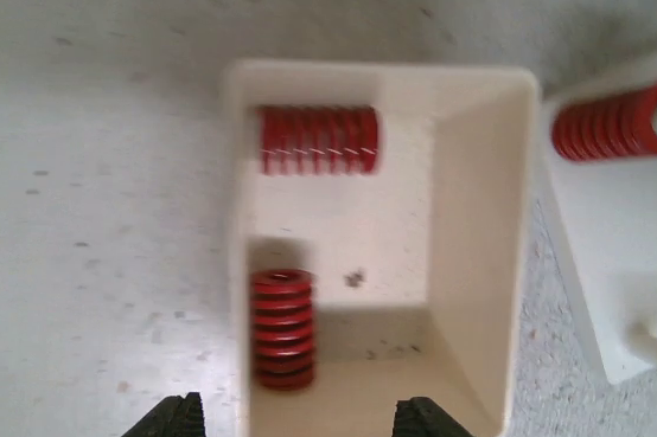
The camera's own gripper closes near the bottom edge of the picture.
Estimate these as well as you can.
Give me the depth of the large red spring at 333,140. [cm] Tell me briefly. Answer: 19 cm from the camera.
Looking at this frame, should the TCP go left to align with the large red spring at 333,140? Yes or no? Answer: No
